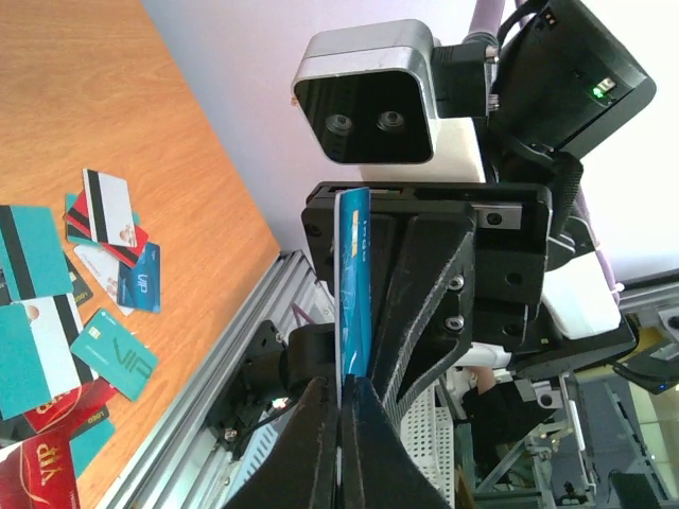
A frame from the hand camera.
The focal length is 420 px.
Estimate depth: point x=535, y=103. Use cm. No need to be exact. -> 19 cm
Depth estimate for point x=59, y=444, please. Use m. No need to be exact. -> 0.34 m
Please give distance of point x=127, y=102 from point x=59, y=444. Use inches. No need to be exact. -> 16 in
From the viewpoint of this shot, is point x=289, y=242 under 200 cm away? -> yep
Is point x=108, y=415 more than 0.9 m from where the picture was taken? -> nope
